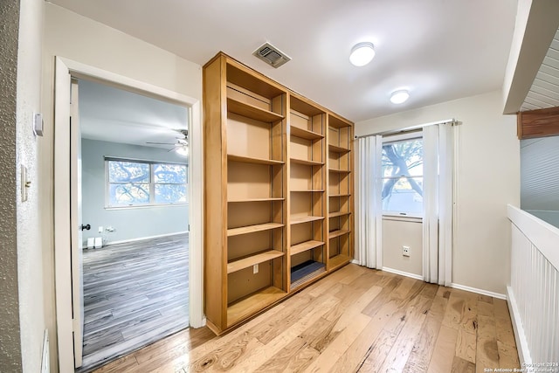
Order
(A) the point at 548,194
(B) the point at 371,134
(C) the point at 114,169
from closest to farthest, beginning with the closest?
(A) the point at 548,194 < (B) the point at 371,134 < (C) the point at 114,169

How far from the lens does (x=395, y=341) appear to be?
67.9 inches

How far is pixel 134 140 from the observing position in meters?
5.01

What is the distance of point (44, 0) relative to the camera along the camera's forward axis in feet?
4.15

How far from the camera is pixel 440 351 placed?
1.61 meters

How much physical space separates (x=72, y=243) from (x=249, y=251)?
147 centimetres

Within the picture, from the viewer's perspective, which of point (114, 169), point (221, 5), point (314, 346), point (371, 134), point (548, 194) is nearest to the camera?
point (221, 5)

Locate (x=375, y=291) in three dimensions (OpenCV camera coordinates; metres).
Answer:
(1.19, 1.31, 2.56)

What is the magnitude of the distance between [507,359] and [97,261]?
18.0 feet

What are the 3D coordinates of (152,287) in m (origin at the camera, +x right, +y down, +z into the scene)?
(-1.70, 1.35, 2.74)

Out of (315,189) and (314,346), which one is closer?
(314,346)

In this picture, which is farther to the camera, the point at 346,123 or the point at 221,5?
the point at 346,123

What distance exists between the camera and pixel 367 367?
1.48 metres

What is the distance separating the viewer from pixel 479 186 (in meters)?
2.53

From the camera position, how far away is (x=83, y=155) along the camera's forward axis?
489 cm

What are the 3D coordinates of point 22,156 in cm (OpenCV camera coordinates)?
(-74, -9, 59)

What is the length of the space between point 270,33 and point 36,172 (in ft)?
5.52

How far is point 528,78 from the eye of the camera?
1.50 meters

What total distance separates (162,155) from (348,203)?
5.30 m

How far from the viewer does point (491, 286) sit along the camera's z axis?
2.44m

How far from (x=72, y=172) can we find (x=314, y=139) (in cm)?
265

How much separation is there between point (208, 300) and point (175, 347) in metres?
0.40

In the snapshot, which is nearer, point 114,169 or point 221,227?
point 221,227
